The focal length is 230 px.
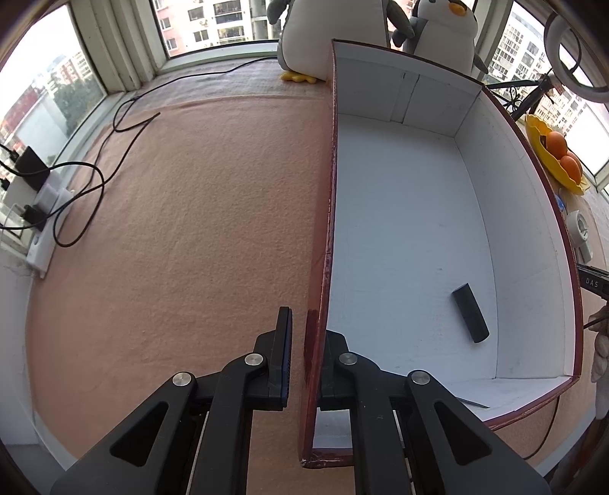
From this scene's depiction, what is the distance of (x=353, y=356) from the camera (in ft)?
0.258

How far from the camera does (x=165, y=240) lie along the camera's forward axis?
193 mm

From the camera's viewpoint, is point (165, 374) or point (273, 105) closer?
point (165, 374)

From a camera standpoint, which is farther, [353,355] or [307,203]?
[307,203]

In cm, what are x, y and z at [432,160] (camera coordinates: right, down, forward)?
(15.6, -11.0, 23.0)

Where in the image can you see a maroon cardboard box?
[533,183]

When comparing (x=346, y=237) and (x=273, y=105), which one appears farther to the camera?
(x=273, y=105)

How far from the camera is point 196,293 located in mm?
176

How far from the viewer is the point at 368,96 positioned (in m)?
0.224

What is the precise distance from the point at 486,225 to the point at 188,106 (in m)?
0.430

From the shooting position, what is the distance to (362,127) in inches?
9.68

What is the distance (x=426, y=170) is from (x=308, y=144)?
0.444ft

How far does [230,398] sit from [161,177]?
0.248m

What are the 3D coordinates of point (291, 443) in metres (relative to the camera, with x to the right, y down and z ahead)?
(-0.007, 0.143, 0.133)

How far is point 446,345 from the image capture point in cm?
15.7

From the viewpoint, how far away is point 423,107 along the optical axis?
22.0 centimetres

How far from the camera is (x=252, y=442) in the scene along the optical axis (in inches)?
5.21

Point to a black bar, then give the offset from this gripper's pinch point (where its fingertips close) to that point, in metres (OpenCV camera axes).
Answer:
[470,312], offset (0.145, 0.016, 0.025)

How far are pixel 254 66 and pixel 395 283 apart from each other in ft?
1.427
